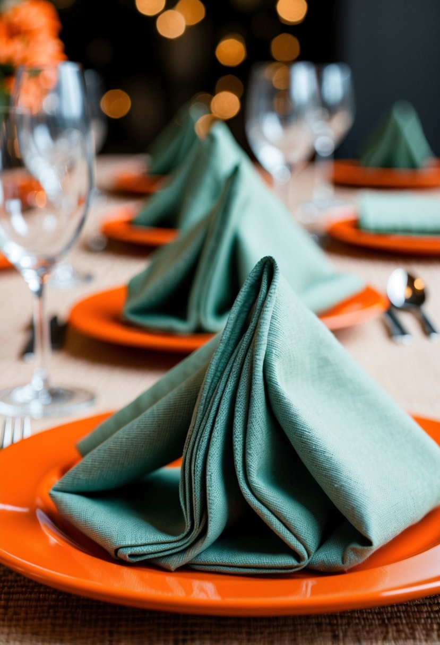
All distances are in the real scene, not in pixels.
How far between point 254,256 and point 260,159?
2.57 ft

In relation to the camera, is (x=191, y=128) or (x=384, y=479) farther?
(x=191, y=128)

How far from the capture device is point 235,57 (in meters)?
3.93

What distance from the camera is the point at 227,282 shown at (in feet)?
2.67

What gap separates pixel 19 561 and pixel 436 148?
3570mm

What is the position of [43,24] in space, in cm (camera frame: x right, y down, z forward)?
(-28, -47, 133)

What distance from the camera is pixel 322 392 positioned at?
46 cm

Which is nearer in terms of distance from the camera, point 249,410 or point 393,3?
point 249,410

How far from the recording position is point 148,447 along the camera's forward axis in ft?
1.51

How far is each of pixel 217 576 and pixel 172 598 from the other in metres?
0.05

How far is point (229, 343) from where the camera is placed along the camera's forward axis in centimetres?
44

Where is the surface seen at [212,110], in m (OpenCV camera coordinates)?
(-0.04, -1.01, 4.04)

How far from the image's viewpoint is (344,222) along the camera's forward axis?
4.43 ft

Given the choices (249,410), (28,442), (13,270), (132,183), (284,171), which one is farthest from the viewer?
(132,183)

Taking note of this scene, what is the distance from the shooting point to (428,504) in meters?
0.44

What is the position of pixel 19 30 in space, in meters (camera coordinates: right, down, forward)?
(-0.31, -0.46, 1.33)

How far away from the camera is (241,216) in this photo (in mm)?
822

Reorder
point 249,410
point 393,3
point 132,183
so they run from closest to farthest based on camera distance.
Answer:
point 249,410
point 132,183
point 393,3

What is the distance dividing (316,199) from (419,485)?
50.6 inches

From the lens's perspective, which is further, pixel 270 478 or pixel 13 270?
pixel 13 270

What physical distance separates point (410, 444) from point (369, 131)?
3568 mm

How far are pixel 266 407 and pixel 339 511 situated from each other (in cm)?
7

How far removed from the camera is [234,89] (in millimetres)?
3996
